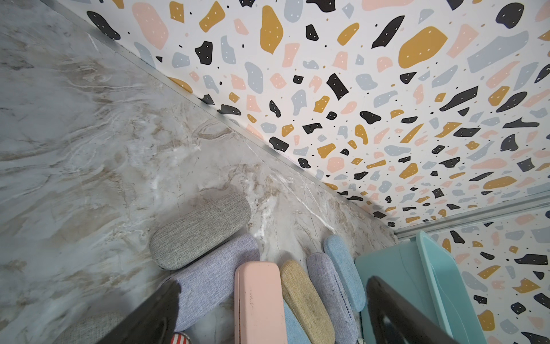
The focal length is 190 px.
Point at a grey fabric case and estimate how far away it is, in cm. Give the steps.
Pixel: (180, 241)
Endpoints: (152, 257), (249, 207)
Size in pixels = sqrt((249 - 152)^2 + (257 - 207)^2) = 109 px
Real size ≈ 15.3 cm
Depth = focal length * real size / size in pixels = 190 * 15.3 / 109 = 26.7 cm
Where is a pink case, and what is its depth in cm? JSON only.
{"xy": [260, 325], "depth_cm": 24.6}
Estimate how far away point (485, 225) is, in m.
0.622
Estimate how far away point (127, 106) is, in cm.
30.9
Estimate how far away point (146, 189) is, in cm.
28.0
